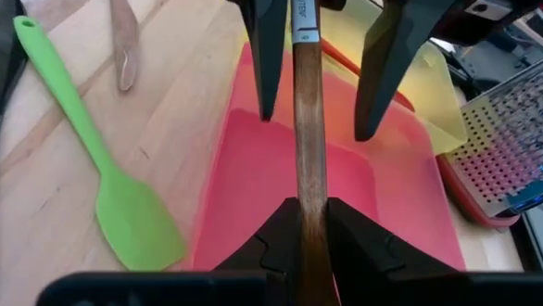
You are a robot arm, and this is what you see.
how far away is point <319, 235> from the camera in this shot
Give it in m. 0.091
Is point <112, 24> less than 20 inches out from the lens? Yep.
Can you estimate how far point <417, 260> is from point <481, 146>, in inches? 13.3
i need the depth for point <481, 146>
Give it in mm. 326
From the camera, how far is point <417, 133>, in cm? 28.2
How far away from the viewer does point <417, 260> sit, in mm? 61
